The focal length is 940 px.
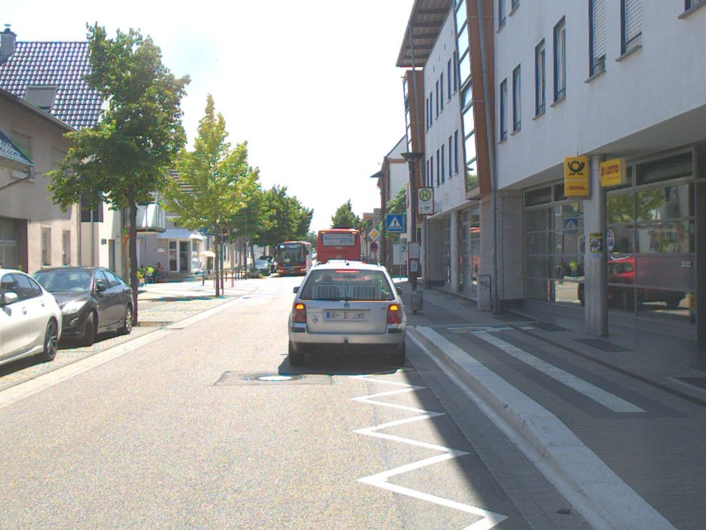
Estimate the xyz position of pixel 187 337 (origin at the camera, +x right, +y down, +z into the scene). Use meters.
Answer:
(-3.45, 1.44, 19.61)

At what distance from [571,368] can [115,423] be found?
570 cm

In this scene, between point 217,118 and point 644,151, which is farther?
point 217,118

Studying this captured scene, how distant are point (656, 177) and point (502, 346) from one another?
14.9 feet

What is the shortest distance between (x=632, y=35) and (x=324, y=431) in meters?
8.44

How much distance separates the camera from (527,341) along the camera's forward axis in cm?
1544

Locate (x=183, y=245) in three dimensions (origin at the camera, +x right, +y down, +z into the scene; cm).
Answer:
(-1323, -149, 7341)

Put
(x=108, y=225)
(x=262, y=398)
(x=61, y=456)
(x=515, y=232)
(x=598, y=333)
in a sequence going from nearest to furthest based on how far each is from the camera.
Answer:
(x=61, y=456) < (x=262, y=398) < (x=598, y=333) < (x=515, y=232) < (x=108, y=225)

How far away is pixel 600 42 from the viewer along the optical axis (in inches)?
612

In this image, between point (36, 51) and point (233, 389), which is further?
point (36, 51)

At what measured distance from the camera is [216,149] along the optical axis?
136ft

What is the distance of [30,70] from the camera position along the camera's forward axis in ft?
135

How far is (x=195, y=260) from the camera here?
67955 millimetres

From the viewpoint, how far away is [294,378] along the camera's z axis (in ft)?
40.3

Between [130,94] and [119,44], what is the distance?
47.6 inches

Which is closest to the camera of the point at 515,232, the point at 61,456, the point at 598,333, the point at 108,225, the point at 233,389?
the point at 61,456

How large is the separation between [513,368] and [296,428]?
13.6ft

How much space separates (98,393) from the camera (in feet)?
36.9

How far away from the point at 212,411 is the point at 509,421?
297cm

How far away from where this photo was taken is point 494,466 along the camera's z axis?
275 inches

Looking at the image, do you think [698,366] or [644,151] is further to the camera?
[644,151]

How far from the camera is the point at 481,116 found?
25143 mm

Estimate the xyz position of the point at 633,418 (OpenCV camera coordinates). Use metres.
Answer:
(2.44, 1.27, 8.11)
